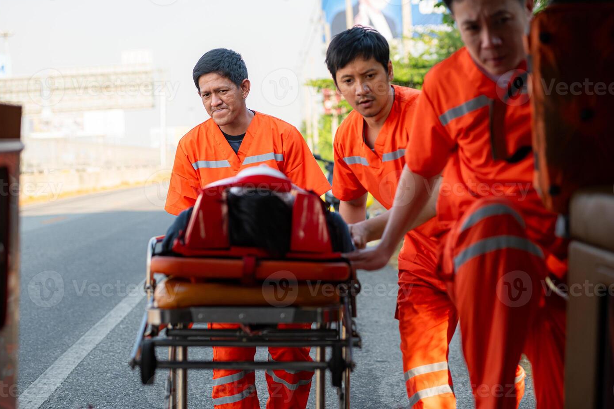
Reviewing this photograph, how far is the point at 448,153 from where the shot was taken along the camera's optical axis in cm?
234

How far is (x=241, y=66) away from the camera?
12.3ft

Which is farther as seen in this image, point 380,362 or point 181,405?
point 380,362

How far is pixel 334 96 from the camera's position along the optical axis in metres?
15.9

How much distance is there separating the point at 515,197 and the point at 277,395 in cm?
191

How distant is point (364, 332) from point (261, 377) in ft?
4.42

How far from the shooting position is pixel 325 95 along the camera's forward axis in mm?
14897

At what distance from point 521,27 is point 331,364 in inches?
44.7

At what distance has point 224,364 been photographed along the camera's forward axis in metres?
2.12

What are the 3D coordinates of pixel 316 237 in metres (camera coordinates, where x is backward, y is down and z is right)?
(-2.14, 0.10, 0.03)

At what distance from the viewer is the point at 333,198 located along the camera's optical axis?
688 centimetres

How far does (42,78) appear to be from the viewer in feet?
152

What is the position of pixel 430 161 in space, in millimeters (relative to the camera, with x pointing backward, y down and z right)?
(-2343, -142, 412)

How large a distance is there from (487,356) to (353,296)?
0.74m

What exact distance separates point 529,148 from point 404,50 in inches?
481

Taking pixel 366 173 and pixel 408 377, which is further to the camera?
pixel 366 173

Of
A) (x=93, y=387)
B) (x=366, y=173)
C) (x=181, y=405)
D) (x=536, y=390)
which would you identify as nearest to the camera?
(x=536, y=390)

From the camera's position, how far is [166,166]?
219 ft

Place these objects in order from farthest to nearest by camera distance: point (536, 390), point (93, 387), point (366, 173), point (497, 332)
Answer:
point (93, 387), point (366, 173), point (536, 390), point (497, 332)

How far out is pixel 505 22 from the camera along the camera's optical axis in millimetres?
2019

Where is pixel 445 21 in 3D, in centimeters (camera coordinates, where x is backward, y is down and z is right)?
(-837, -217, 165)

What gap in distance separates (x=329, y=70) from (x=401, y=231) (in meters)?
1.16

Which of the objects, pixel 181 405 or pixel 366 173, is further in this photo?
pixel 366 173
